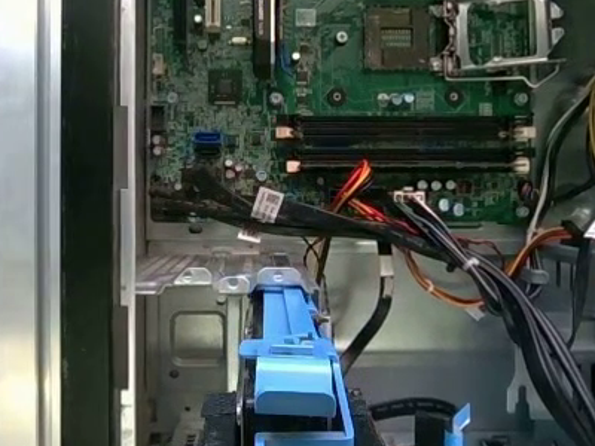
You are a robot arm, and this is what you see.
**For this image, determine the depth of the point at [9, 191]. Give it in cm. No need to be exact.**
38 cm.

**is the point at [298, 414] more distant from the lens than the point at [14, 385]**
Nope.

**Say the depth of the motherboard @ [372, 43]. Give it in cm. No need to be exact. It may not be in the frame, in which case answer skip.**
37 cm.

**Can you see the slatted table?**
Nope.

